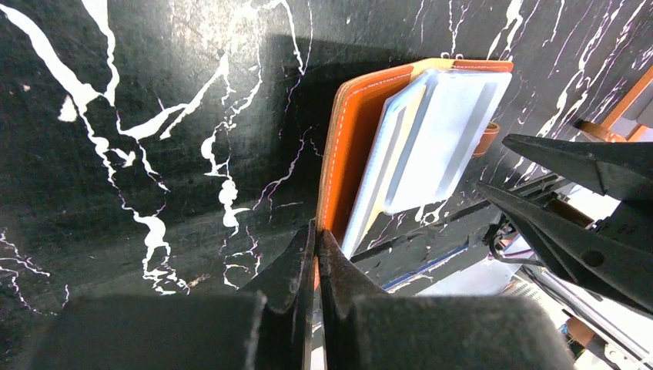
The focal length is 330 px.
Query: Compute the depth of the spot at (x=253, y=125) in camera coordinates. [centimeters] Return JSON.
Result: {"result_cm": 13.4}
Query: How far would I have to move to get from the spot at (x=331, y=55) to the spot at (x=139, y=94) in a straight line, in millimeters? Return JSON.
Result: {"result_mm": 72}
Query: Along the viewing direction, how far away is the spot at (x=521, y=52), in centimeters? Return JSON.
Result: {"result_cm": 21.1}
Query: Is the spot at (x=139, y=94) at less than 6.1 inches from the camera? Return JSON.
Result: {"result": true}
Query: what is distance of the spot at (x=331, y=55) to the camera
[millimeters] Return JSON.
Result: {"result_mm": 134}
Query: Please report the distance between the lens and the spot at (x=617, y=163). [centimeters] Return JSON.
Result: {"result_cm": 16.5}
